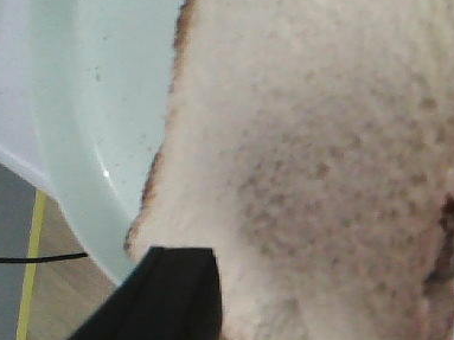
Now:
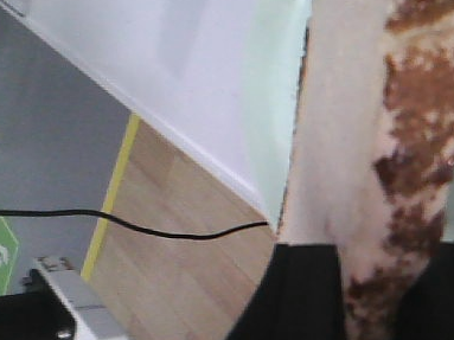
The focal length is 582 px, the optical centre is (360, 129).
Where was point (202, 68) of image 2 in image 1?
[6, 59]
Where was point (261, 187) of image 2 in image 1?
[71, 185]
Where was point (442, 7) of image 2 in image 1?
moved
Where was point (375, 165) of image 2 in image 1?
moved
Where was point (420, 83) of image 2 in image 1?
moved
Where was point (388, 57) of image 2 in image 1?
moved
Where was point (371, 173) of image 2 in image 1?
moved
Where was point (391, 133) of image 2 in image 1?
moved
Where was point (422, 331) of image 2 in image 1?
on the gripper
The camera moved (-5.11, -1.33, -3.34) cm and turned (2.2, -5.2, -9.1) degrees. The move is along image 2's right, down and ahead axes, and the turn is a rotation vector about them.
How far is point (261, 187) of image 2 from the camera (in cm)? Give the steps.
Match in image 1: (71, 185)
Lens distortion: small
Without the rotation = (71, 185) rotated by (-2.2, 5.2, 9.1) degrees = (127, 164)
Shift in x = 127 − 261 = -134 px
Pixels from centre = 127 − 360 = -233 px
Depth = (focal length × move right − pixels from centre × move ahead) / shift = (582 × (-5.11) − (-233) × (-3.34)) / (-134) = (-2974.02 − 778.22) / (-134) = -3752.24 / (-134) = 28.0 cm
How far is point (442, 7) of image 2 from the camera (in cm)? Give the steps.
Match in image 1: it moved, so can't triangulate
Estimated depth ≈ 7.8 cm
